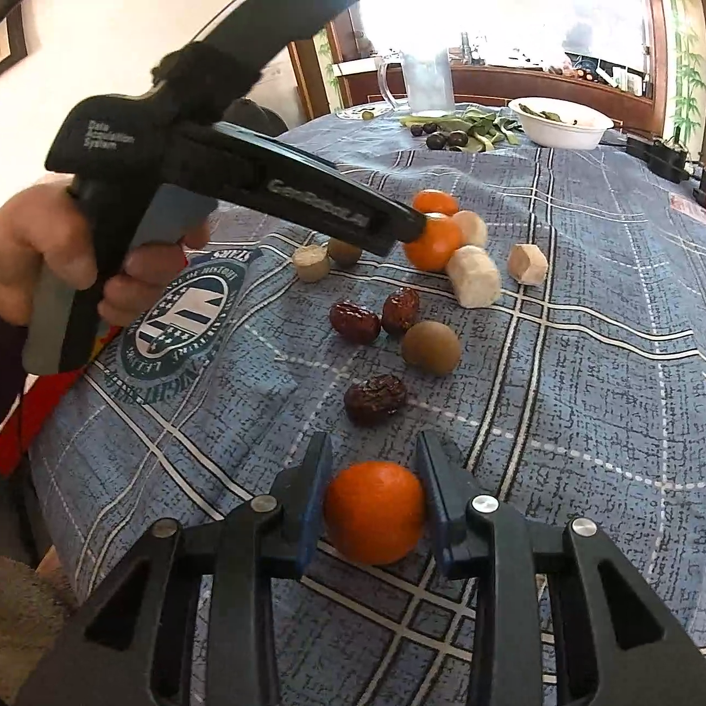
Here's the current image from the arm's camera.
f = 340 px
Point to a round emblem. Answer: x=180, y=321
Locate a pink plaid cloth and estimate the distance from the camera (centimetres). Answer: I can't answer that: there isn't a pink plaid cloth in the photo.
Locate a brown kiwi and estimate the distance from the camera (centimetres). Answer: x=431, y=346, 13.7 centimeters
